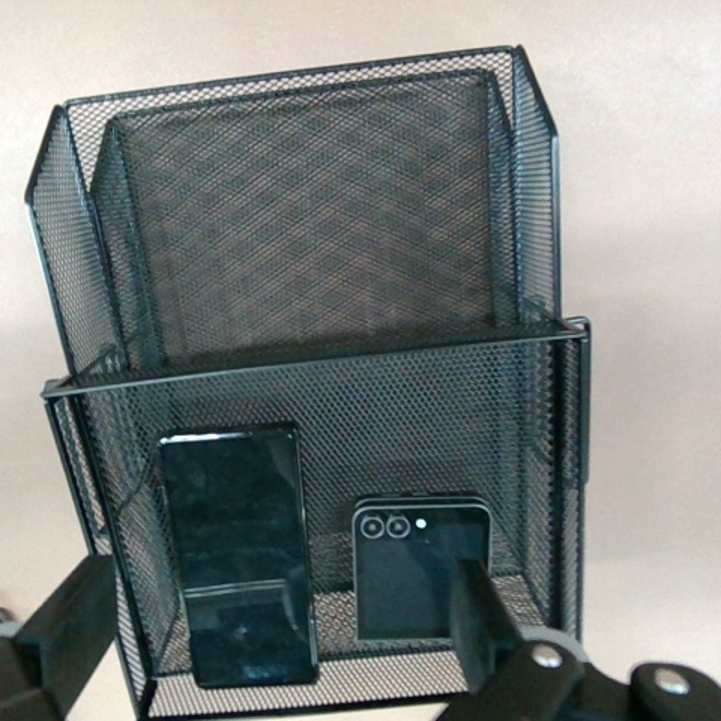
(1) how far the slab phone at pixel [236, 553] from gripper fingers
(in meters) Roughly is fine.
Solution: 0.16 meters
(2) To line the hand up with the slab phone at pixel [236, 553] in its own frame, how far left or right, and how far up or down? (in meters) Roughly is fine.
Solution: left by 0.04 meters / down by 0.06 meters
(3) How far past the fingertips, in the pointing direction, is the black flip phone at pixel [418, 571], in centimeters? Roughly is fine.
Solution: 13 centimeters
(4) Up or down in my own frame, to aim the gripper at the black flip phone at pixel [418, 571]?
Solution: down
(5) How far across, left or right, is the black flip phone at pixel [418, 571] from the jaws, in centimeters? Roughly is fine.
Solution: right by 6 centimeters
